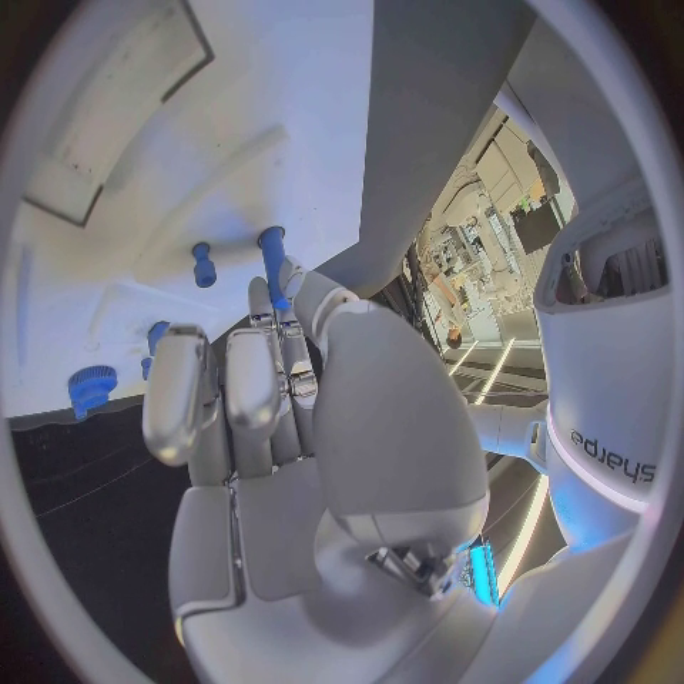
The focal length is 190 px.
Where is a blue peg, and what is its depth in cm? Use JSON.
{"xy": [272, 265], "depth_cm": 12.3}
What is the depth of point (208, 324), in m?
0.18
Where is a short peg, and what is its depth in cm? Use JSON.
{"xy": [204, 262], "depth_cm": 9.4}
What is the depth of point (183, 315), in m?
0.14
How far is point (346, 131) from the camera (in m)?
0.09
